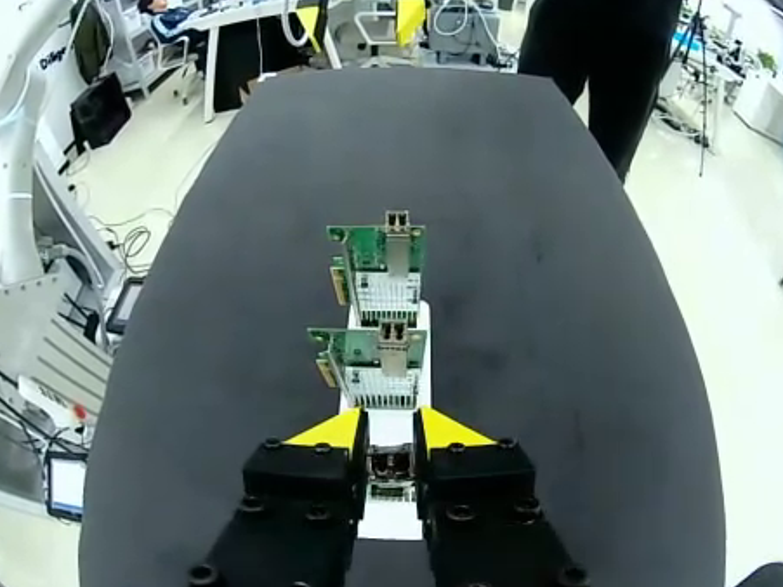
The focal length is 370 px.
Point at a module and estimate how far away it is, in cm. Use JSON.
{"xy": [379, 268], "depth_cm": 26.3}
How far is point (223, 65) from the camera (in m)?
1.862
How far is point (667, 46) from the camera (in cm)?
63.8
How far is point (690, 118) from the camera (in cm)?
227.1
